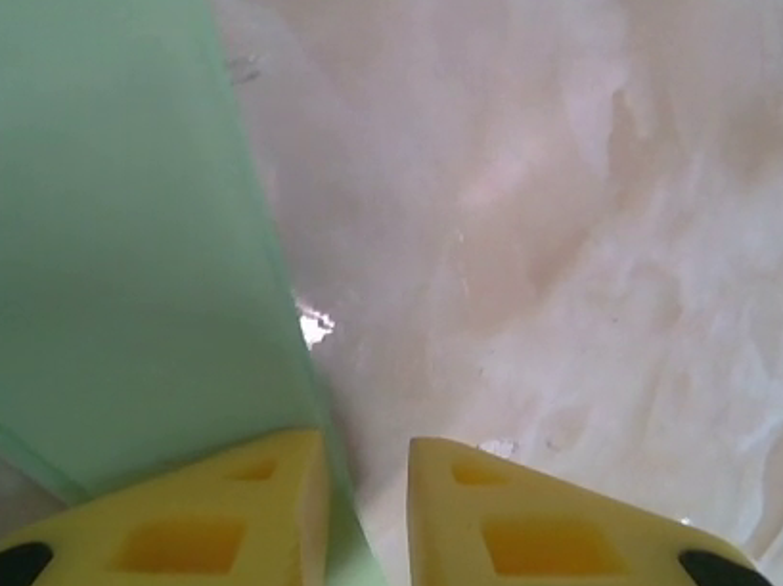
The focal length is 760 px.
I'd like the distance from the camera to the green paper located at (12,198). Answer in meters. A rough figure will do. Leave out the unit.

0.07

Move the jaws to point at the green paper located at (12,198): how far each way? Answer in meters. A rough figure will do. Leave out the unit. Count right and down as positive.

(-0.03, -0.04)

